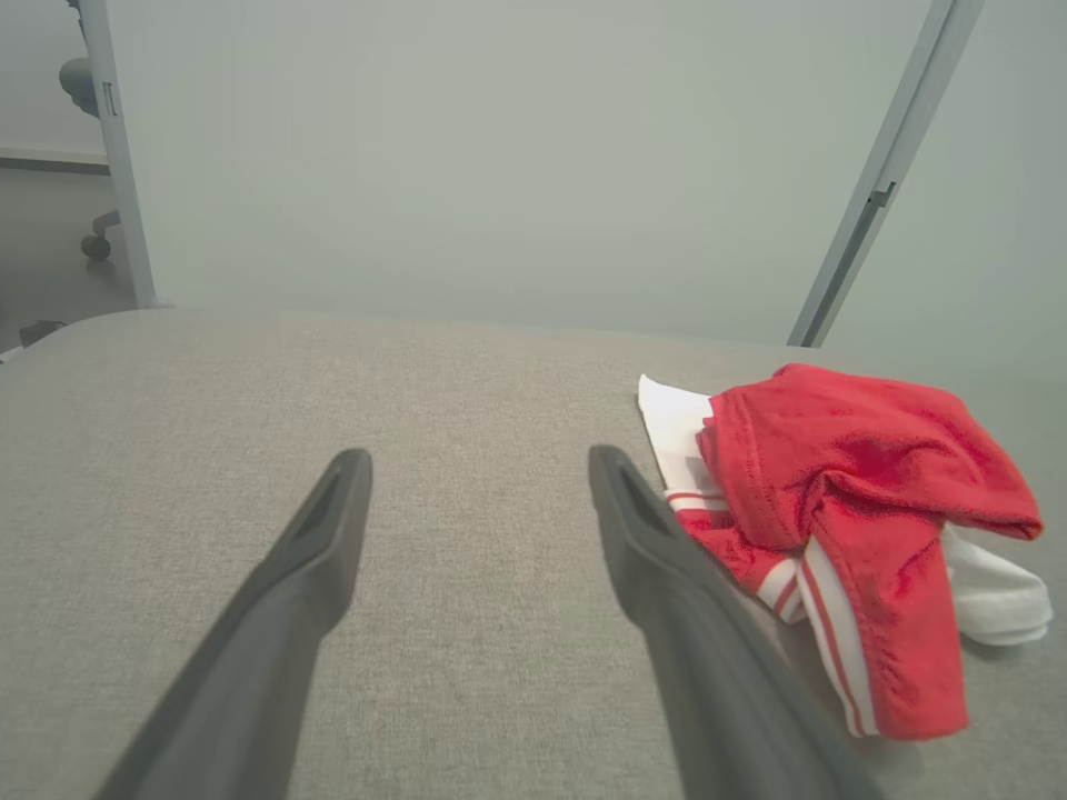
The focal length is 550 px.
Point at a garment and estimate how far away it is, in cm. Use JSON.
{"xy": [827, 465], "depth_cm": 23.4}
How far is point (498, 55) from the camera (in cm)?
62.4
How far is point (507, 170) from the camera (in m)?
0.697
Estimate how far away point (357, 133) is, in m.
0.659
